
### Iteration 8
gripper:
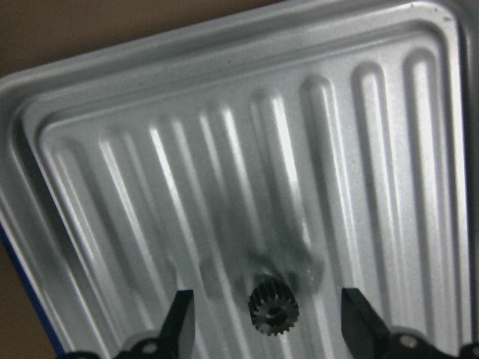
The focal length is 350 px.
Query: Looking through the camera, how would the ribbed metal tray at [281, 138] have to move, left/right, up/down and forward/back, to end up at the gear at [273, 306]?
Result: 0.2 cm to the left, 7.3 cm down and 1.1 cm forward.

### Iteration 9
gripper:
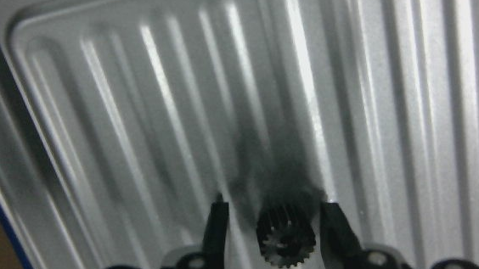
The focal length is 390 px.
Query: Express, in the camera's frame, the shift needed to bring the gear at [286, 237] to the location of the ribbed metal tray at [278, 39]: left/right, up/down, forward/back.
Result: 0.4 cm to the left, 7.3 cm up and 1.0 cm back.
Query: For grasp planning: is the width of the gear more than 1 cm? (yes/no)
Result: Yes.
